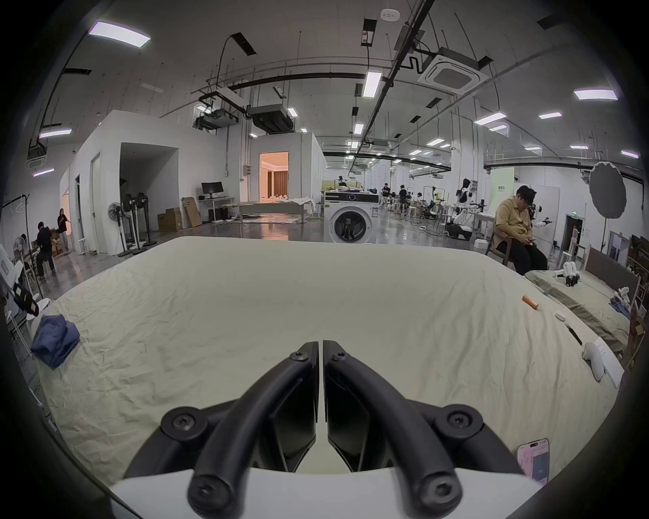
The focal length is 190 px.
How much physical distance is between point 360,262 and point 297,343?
459mm

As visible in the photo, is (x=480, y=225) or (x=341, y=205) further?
(x=480, y=225)

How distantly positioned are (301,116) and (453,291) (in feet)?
31.730

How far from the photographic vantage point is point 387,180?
7.135 metres

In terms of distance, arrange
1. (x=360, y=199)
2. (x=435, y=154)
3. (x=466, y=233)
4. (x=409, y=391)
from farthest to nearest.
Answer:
(x=435, y=154) > (x=466, y=233) > (x=360, y=199) > (x=409, y=391)

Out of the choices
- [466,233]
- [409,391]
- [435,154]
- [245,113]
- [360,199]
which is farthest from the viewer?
[435,154]

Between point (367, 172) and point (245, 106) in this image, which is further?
point (367, 172)

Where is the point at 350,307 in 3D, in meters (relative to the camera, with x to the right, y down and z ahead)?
(0.060, 0.112, 0.440)

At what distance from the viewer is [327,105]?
6.869 m

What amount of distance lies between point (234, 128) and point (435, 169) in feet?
26.079

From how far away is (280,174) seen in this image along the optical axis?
6.511 meters

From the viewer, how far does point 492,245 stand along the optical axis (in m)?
1.715

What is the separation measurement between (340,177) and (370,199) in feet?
18.866

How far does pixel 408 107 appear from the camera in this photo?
617.2 centimetres

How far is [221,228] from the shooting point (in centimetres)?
444.4

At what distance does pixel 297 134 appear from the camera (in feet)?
19.018

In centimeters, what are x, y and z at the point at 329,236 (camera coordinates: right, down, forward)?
(4.6, -25.4, 206.2)

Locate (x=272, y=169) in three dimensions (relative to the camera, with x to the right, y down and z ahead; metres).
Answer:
(-1.940, -3.368, 6.429)

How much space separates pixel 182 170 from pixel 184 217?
133.2 cm

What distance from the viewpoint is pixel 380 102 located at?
3.988 metres

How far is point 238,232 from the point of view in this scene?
388.3 centimetres

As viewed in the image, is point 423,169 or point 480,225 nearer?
point 480,225

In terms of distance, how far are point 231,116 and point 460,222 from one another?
23.803 ft
